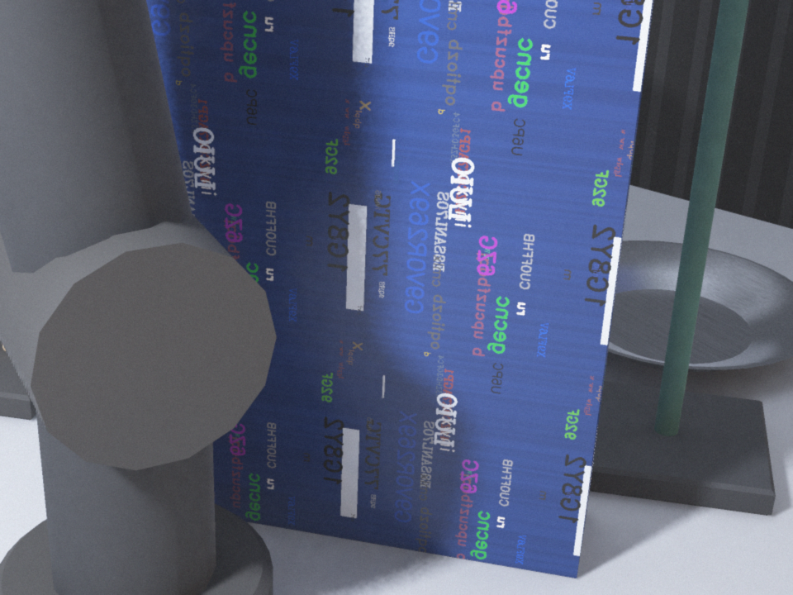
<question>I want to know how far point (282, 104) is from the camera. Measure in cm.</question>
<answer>50.5</answer>
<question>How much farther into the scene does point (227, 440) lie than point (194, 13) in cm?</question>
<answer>8.5</answer>
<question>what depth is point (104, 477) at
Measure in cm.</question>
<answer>45.7</answer>
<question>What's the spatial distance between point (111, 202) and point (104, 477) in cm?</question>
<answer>10.6</answer>
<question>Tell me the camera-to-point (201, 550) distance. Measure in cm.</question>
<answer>49.4</answer>
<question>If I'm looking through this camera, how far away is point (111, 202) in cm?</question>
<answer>40.9</answer>
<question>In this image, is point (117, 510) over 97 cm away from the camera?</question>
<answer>No</answer>
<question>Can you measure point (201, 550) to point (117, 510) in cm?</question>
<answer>4.4</answer>
